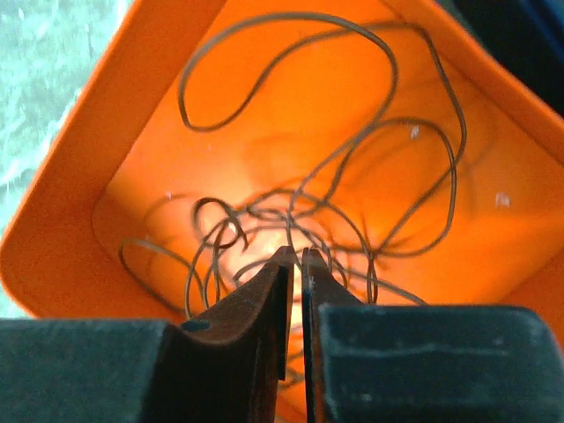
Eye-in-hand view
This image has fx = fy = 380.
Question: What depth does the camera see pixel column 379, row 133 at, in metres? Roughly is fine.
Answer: 0.17 metres.

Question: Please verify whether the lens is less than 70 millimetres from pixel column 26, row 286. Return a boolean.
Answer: False

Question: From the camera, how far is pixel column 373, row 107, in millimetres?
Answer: 164 millimetres.

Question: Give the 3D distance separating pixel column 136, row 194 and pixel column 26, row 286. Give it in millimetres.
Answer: 62 millimetres.

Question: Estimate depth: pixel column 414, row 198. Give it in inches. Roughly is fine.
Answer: 7 inches.

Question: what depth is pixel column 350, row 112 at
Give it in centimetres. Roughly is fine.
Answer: 17 centimetres.

